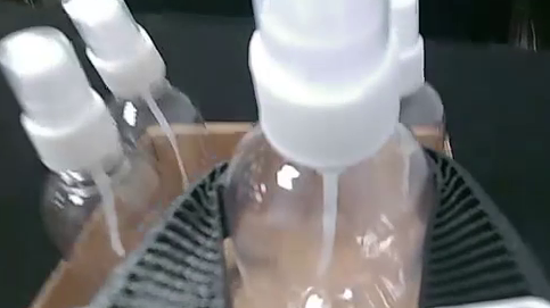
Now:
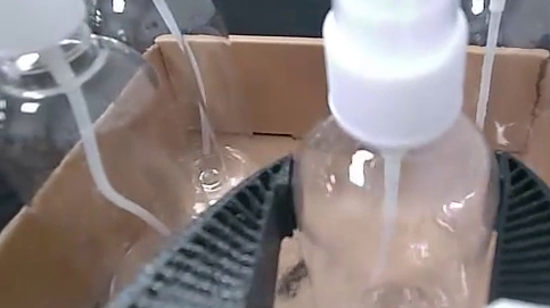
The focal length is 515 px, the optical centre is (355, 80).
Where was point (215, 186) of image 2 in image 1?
hidden
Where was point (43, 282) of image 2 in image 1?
out of view
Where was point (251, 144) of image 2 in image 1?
hidden
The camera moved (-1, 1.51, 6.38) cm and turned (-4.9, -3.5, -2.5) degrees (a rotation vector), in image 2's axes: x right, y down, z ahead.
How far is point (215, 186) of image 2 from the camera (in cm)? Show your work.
In image 1: hidden, so can't triangulate
Depth by eye ≈ 20.5 cm
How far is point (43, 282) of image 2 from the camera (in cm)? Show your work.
In image 1: out of view, so can't triangulate
Depth by eye ≈ 15.3 cm
